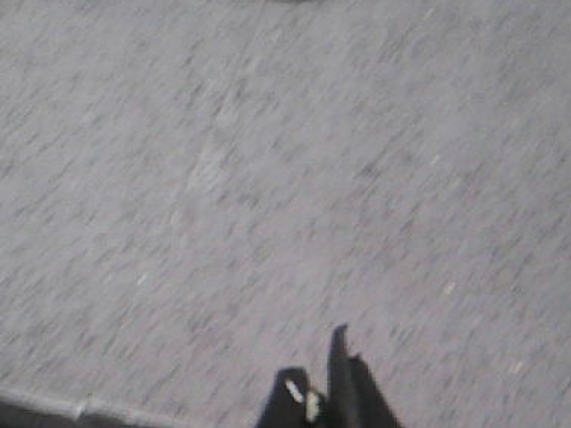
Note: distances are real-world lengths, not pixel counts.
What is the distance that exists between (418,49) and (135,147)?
0.560 feet

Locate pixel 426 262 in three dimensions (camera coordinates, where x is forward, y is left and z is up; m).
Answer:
(0.336, -0.064, -0.022)

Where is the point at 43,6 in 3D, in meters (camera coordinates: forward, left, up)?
(0.438, 0.139, 0.119)

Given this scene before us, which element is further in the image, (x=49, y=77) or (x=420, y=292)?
(x=49, y=77)

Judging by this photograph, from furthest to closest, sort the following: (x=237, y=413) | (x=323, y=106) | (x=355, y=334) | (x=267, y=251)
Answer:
(x=323, y=106), (x=267, y=251), (x=355, y=334), (x=237, y=413)

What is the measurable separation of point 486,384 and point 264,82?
196mm

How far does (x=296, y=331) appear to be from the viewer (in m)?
0.313

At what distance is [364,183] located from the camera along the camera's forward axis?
14.27 inches

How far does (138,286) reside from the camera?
0.324 metres

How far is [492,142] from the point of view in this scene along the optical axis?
1.258 feet

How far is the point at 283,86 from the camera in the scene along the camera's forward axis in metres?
0.401

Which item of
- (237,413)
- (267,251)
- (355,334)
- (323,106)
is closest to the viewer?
(237,413)

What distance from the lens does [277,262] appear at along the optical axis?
33.3cm

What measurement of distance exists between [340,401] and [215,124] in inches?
11.64

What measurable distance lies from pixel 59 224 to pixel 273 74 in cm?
14.0

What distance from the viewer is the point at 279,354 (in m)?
0.307

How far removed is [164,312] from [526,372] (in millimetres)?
153

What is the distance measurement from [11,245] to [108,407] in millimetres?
93

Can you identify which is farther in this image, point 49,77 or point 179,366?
point 49,77

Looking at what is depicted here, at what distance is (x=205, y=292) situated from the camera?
323mm

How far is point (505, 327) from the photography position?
1.045 ft

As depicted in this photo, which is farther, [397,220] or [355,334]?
[397,220]

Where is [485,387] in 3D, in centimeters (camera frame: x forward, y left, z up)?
(30.1, -8.1, -7.1)
